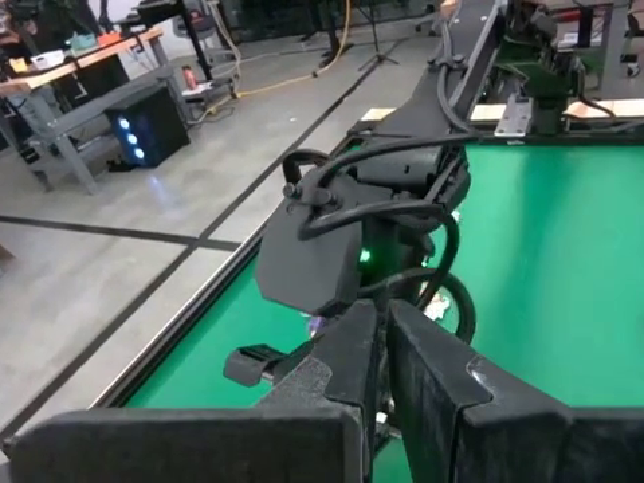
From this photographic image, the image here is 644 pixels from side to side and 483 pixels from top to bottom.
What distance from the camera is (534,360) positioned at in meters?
0.407

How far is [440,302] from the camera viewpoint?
1.616 ft

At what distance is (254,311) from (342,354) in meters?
0.509

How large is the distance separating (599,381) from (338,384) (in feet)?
1.340

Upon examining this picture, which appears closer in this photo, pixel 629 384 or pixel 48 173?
pixel 629 384

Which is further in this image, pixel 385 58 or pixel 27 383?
pixel 385 58

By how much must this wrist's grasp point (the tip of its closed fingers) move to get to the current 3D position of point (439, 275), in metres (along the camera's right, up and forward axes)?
(0.057, -0.001, 0.154)

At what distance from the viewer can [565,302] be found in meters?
0.450

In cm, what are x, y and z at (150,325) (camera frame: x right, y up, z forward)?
(-67.7, -33.4, 174.5)

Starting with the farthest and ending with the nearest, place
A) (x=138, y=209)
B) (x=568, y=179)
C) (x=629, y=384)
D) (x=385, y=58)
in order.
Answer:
(x=385, y=58) → (x=138, y=209) → (x=568, y=179) → (x=629, y=384)

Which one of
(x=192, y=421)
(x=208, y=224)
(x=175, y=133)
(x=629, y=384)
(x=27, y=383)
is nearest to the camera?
(x=192, y=421)

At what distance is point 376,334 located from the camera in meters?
0.087

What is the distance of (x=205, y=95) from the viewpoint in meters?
3.896

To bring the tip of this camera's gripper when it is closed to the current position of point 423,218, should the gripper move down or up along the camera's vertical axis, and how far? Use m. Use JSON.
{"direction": "up", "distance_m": 0.035}

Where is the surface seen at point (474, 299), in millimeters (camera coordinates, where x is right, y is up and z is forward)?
(173, -66, 485)

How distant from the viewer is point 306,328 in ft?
1.716

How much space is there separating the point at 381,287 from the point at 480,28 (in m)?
0.246

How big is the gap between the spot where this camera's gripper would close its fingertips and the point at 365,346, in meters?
0.032

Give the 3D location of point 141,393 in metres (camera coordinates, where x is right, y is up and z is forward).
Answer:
(-0.209, -0.177, 0.509)

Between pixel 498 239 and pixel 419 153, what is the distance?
1.077ft

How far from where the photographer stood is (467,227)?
23.12 inches

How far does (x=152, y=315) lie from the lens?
1.790 m

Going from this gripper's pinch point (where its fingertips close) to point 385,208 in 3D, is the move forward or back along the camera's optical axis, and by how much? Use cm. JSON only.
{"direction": "forward", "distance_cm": 12.4}

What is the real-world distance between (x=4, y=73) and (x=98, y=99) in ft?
1.750

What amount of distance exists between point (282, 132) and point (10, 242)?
5.984ft

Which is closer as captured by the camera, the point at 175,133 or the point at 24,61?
the point at 24,61

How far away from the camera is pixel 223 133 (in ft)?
10.794
